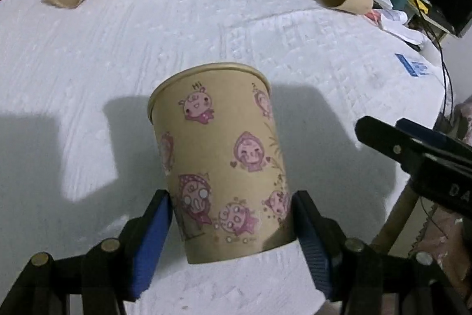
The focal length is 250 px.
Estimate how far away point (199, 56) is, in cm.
23.5
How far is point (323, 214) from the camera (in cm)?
17.9
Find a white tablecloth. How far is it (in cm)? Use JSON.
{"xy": [68, 80], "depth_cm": 18.2}
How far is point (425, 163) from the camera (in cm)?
10.0
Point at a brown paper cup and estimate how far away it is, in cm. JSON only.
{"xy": [221, 162], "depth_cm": 10.1}
